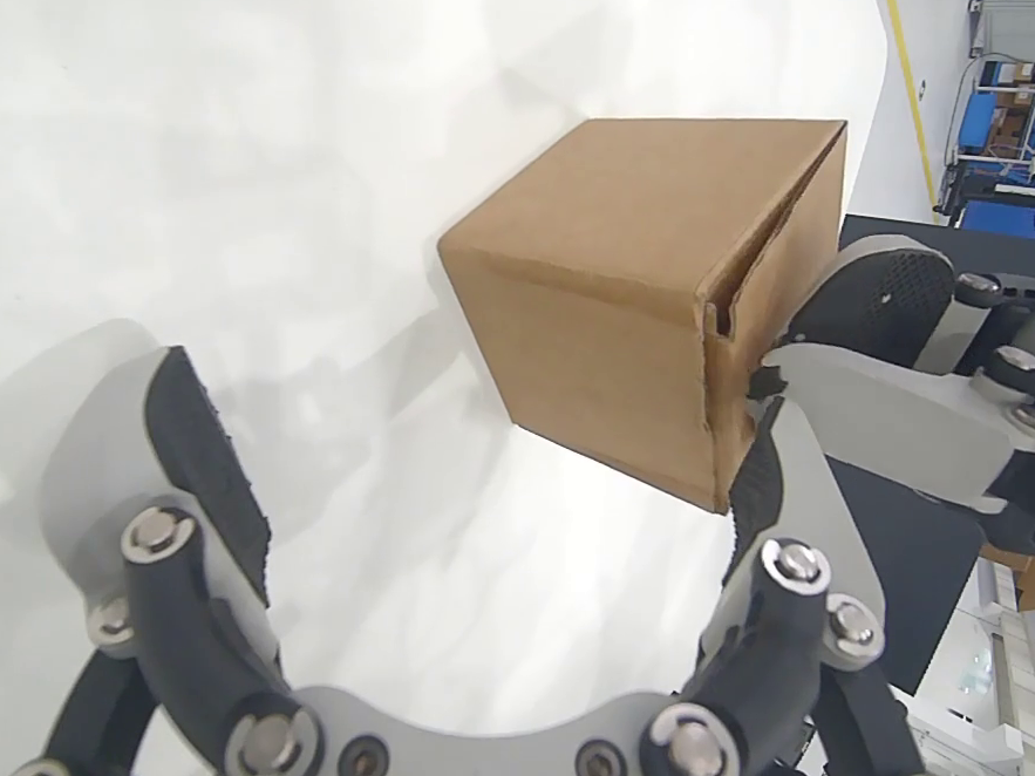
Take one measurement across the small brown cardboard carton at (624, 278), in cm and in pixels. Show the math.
Physical span: about 10.2 cm
Endpoints: (554, 442), (692, 120)
Span in pixels = sqrt((692 - 554)^2 + (442 - 120)^2) = 350 px
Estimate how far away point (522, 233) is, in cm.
13.9
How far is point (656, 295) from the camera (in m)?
0.111
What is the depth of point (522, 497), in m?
0.230
